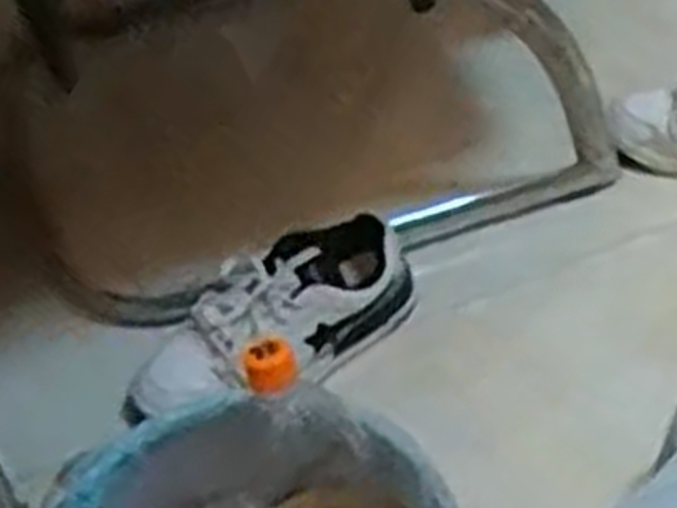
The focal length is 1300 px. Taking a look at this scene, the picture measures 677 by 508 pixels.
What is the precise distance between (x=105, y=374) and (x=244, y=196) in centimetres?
47.8

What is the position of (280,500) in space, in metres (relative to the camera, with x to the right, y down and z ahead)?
(-0.037, 0.158, 0.842)

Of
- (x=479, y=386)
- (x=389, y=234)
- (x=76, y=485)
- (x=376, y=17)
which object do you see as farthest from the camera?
(x=376, y=17)

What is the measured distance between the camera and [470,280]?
4.149 ft

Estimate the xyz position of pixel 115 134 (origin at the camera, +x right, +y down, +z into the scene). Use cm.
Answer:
(-24.4, -13.1, 146.3)

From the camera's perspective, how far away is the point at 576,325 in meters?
1.304

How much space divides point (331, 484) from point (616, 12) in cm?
82.5

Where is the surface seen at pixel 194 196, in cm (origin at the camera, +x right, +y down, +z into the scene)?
(-16.9, -6.8, 156.3)

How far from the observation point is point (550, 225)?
128.0cm

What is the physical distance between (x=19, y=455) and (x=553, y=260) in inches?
21.31

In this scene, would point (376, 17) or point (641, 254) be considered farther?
point (376, 17)

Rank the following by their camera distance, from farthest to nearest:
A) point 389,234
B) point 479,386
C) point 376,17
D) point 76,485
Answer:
point 376,17
point 479,386
point 389,234
point 76,485

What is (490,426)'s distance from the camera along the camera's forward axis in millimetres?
1301

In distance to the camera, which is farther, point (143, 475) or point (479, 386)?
point (479, 386)

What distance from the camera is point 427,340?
1.260m

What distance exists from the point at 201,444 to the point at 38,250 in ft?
2.424

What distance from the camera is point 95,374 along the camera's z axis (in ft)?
3.775

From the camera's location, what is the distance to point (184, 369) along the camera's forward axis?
1120 millimetres

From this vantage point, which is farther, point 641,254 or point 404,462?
point 641,254

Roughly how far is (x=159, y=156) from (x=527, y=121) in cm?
43.4

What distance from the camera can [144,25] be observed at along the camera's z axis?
141.3 centimetres

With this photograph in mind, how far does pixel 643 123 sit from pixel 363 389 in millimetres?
385

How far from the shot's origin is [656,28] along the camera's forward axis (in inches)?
58.84
